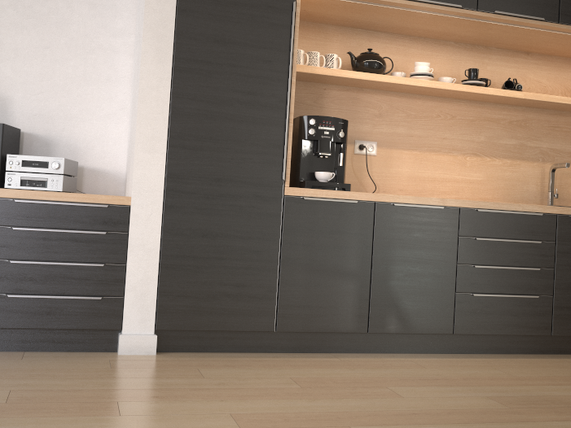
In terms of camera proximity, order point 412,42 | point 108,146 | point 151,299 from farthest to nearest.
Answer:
point 412,42
point 108,146
point 151,299

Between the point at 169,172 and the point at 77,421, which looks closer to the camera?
the point at 77,421

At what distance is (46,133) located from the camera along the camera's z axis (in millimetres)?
3909

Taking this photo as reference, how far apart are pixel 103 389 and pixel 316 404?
2.66 feet

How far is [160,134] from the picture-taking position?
3484 mm

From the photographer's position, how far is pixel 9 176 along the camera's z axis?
3583mm

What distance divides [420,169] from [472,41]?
2.89 feet

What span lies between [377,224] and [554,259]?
1.10m

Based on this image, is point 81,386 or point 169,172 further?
point 169,172

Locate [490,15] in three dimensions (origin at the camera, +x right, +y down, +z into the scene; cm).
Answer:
(114, -110, 398)

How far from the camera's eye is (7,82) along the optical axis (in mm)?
3852

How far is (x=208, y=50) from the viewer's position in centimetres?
355

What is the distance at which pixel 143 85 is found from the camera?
11.3 ft

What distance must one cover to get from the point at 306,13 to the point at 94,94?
1.29 meters

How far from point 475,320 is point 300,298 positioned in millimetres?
1015

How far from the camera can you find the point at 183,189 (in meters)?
3.52

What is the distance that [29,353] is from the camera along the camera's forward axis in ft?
11.0

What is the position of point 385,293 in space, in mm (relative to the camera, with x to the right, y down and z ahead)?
(529, 418, 3822)

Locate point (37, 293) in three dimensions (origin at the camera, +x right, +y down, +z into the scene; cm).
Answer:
(-114, 36, 335)

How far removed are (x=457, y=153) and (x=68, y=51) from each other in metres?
2.43

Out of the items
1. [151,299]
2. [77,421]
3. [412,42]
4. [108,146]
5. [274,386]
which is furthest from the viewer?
[412,42]

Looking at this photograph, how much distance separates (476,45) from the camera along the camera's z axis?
4.62 metres

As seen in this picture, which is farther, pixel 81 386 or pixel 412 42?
pixel 412 42
